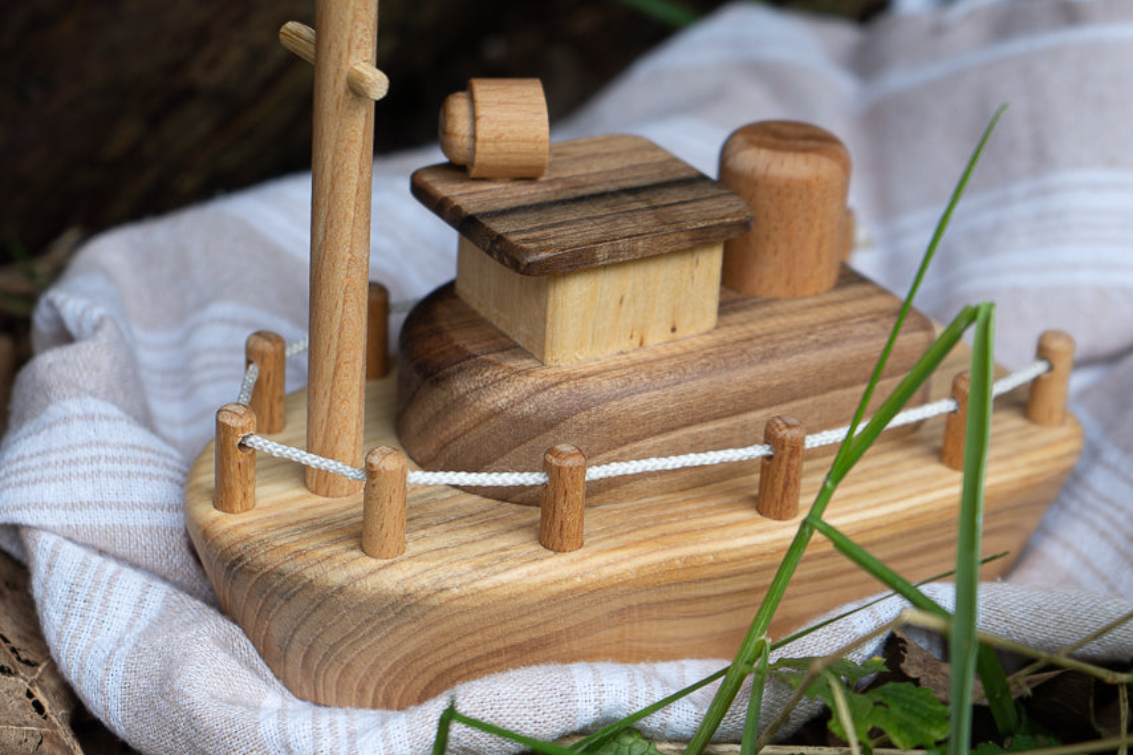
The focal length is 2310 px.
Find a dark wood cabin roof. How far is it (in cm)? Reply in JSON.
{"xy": [585, 206], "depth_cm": 48.8}
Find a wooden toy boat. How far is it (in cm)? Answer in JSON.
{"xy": [573, 406], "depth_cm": 48.5}
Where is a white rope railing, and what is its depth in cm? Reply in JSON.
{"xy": [617, 467], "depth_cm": 48.9}
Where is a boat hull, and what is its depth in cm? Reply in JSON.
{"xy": [587, 588], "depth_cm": 48.2}
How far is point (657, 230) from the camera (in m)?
0.484
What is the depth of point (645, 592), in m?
0.490
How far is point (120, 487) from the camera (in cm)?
52.0
